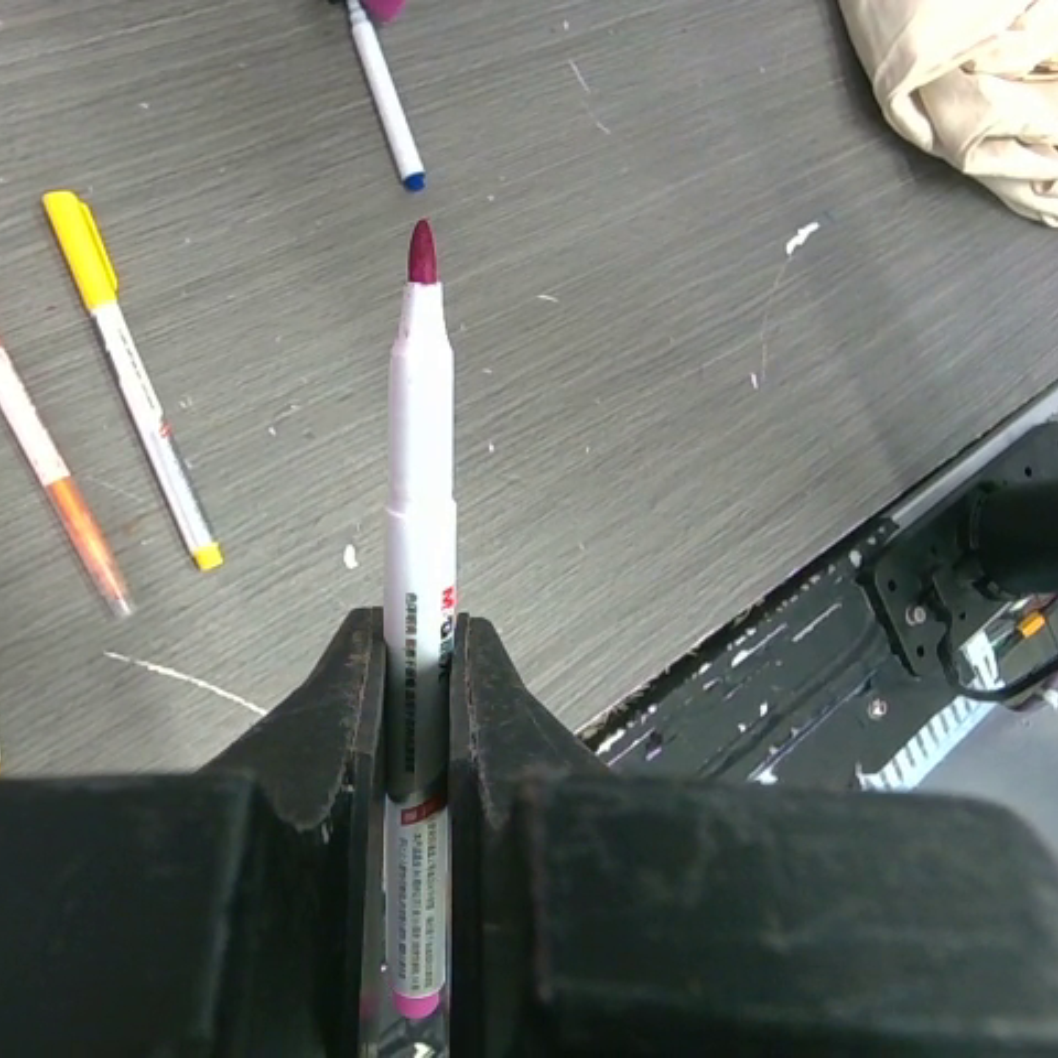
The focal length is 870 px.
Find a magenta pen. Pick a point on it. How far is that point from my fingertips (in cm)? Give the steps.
Where the fingertips would meet: at (411, 631), depth ≈ 14.9 cm
Magenta pen: at (419, 441), depth ≈ 10.9 cm
Ahead = object depth - fingertip depth = 10.9 - 14.9 = -4.0 cm
Right of the fingertips ≈ 0.2 cm
Down from the fingertips ≈ -2.8 cm
Distance = sqrt(ahead^2 + right^2 + down^2) = sqrt((-4.0)^2 + 0.2^2 + (-2.8)^2) = 4.9 cm
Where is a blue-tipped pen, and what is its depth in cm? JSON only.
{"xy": [384, 91], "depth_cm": 36.0}
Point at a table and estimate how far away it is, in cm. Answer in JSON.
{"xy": [708, 397], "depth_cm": 42.3}
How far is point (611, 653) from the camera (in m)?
0.39
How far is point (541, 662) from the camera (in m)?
0.37
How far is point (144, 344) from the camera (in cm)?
31.5
